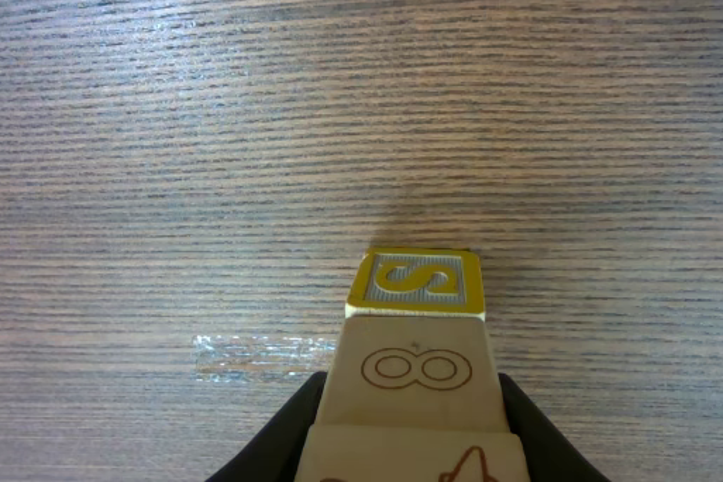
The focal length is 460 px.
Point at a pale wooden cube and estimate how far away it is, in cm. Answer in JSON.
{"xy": [413, 374], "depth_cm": 8.1}
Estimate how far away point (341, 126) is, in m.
0.11
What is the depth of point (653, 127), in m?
0.11
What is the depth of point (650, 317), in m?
0.13
